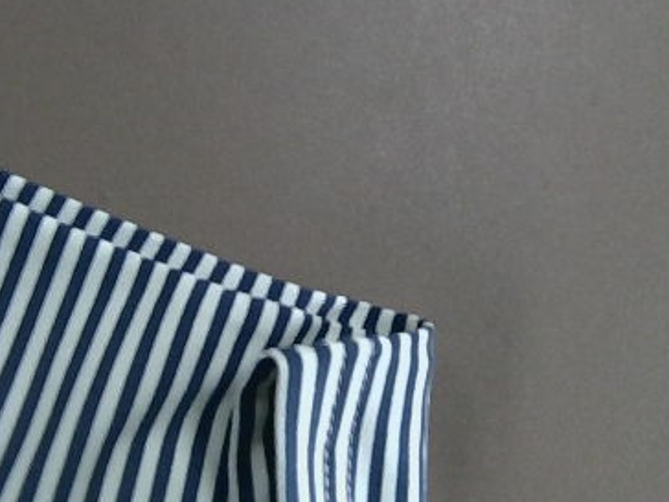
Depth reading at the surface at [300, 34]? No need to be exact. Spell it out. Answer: One hundred ninety-five millimetres.
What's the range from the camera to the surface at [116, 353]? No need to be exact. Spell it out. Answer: One hundred seventy-one millimetres.
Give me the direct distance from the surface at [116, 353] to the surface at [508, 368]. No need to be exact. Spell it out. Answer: Ninety-one millimetres.
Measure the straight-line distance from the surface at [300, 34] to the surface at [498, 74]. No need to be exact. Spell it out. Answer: Forty-nine millimetres.
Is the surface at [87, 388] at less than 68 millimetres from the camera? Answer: No.
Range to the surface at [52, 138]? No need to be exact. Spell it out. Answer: One hundred seventy-eight millimetres.
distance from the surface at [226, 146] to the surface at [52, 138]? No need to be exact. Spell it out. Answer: Thirty-eight millimetres.
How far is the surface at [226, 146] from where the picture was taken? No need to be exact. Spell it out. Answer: One hundred eighty-eight millimetres.
